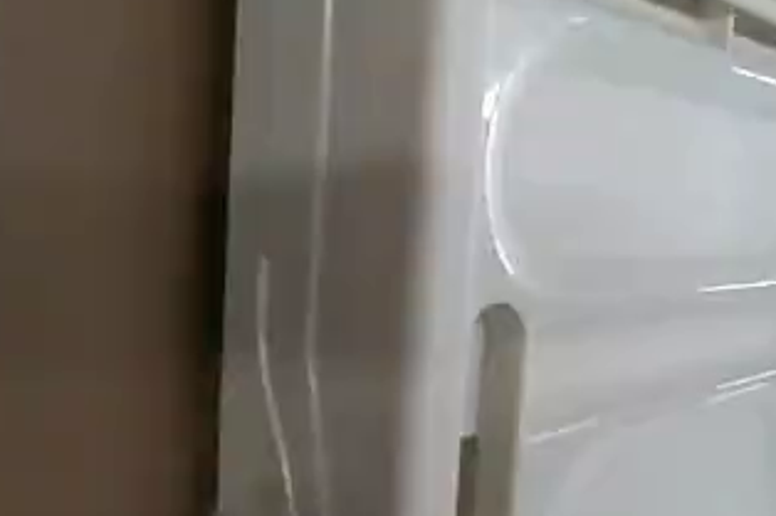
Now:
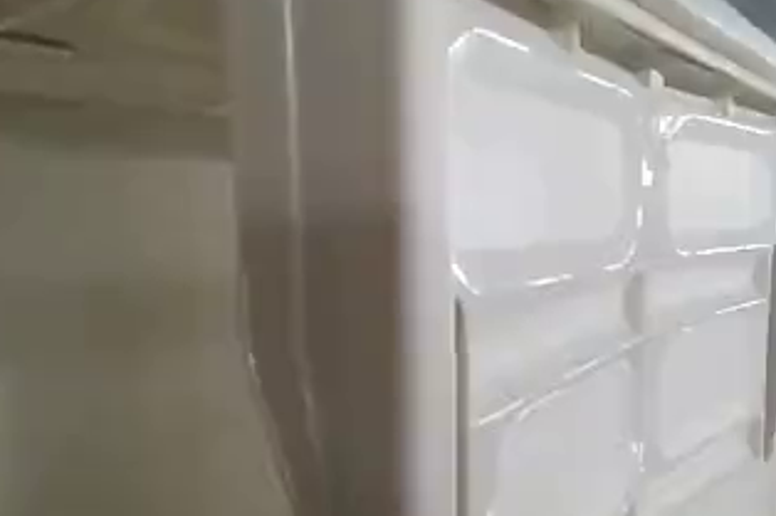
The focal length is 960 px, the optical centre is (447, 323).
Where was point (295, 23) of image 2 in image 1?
moved
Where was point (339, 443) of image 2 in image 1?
moved
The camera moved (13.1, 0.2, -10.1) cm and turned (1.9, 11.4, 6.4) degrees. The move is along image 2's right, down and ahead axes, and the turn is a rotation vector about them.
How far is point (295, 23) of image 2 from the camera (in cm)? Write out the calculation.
Match in image 1: it moved, so can't triangulate
Depth by eye: about 11.3 cm
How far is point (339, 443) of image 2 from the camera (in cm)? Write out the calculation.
Match in image 1: it moved, so can't triangulate
Depth by eye: about 12.3 cm
